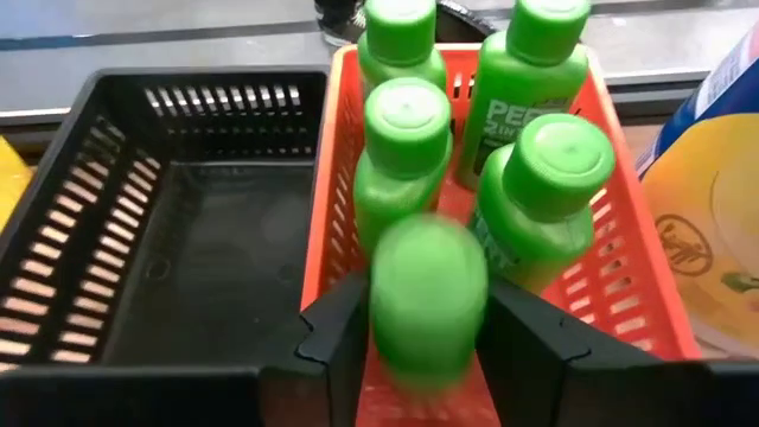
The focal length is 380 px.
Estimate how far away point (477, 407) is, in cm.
14.6
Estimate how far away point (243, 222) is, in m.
0.194
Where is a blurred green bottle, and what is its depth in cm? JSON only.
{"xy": [428, 256], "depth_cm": 8.8}
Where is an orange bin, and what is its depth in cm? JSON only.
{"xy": [617, 285], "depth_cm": 13.3}
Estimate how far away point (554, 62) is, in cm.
12.3
